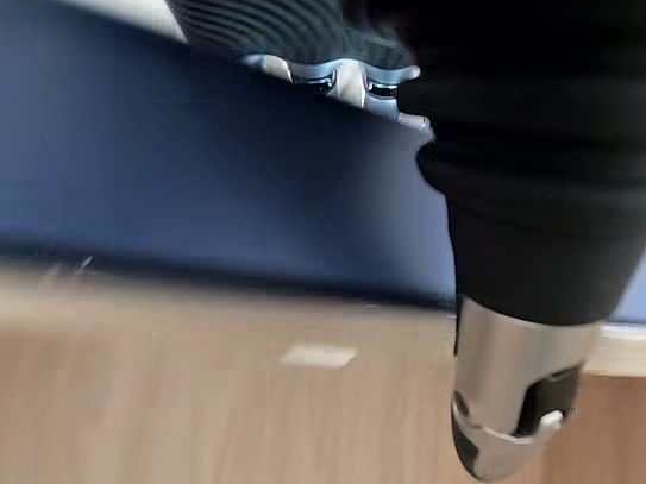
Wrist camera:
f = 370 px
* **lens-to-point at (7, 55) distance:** 79 mm
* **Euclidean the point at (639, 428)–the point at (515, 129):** 527 mm
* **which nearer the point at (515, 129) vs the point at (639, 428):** the point at (515, 129)
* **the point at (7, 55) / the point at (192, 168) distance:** 39 mm
